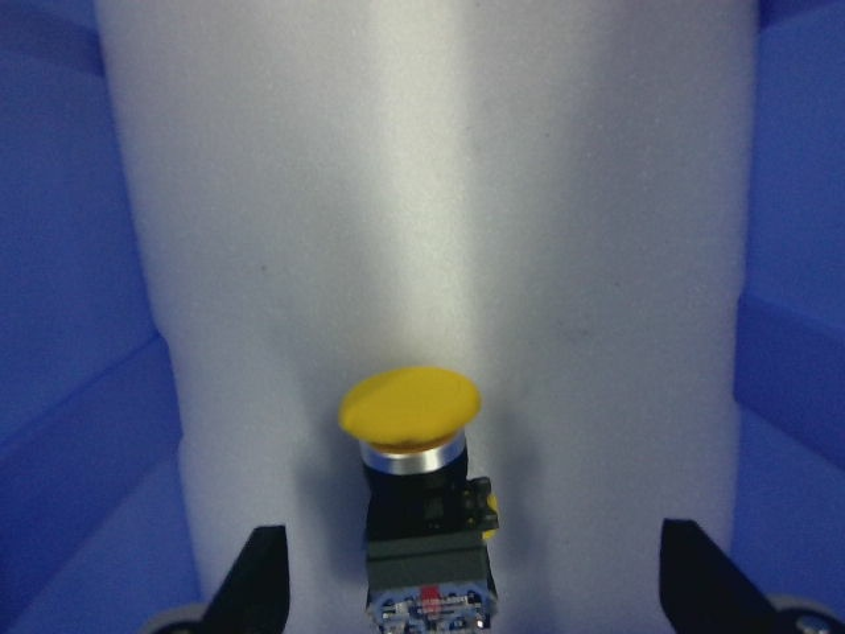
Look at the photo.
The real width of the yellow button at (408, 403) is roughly 3.9cm.
